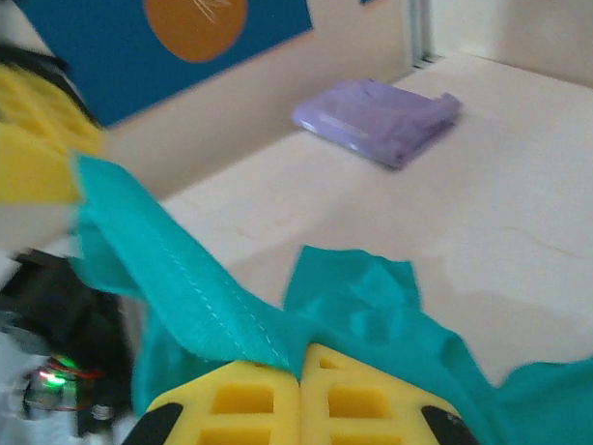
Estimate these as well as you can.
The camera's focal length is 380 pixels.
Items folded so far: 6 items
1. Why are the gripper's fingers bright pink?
They aren't pink; they're yellow.
2. distance from camera to point [96, 415]?
Point [96, 415] is at a depth of 392 mm.
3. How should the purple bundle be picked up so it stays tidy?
Grip it gently, keeping the folds together.
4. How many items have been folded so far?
6 items
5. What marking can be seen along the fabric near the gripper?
A line of stitching runs along the teal fabric.
